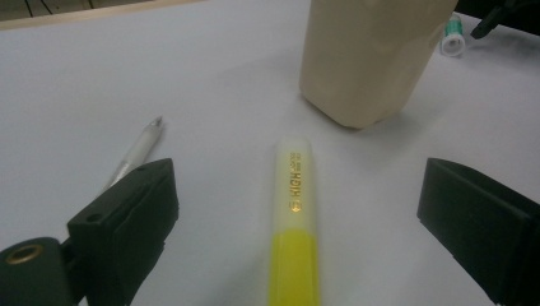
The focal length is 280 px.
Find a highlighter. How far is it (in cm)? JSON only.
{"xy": [293, 216], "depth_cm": 15.7}
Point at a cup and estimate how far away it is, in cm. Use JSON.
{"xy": [369, 58], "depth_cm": 18.3}
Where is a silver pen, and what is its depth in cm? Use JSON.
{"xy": [135, 153], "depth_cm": 19.0}
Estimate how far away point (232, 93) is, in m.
0.261
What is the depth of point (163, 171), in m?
0.083
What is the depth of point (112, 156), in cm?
19.5
